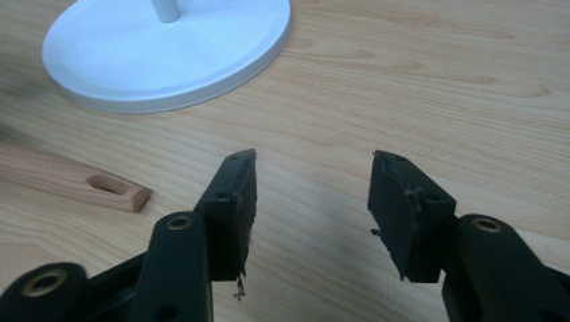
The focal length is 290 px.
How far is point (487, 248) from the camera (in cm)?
6.1
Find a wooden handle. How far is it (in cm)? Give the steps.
Pixel: (45, 171)
Opposite edges: (66, 196), (76, 163)
Size in the image = √((76 - 66)² + (196 - 163)²) = 34 px
Actual size ≈ 1.9 cm
Depth = focal length · actual size / size in the image = 290 · 1.9 / 34 = 16.2 cm
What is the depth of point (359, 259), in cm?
14.2
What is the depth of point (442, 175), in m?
0.17
